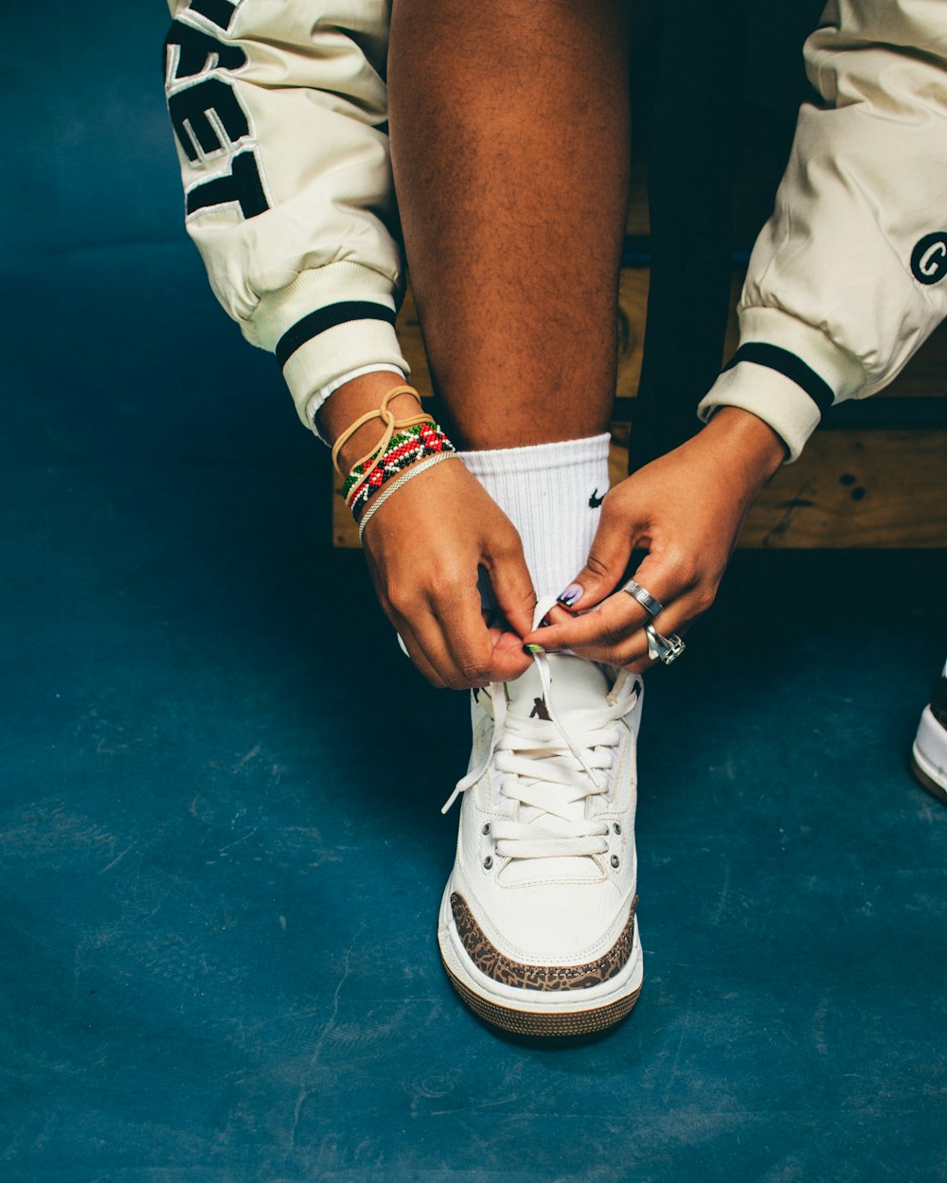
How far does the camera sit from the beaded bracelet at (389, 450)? 83.1 cm.
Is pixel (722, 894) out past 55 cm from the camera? Yes.
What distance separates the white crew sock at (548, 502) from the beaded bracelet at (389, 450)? Roughly 9.6 cm in a straight line.
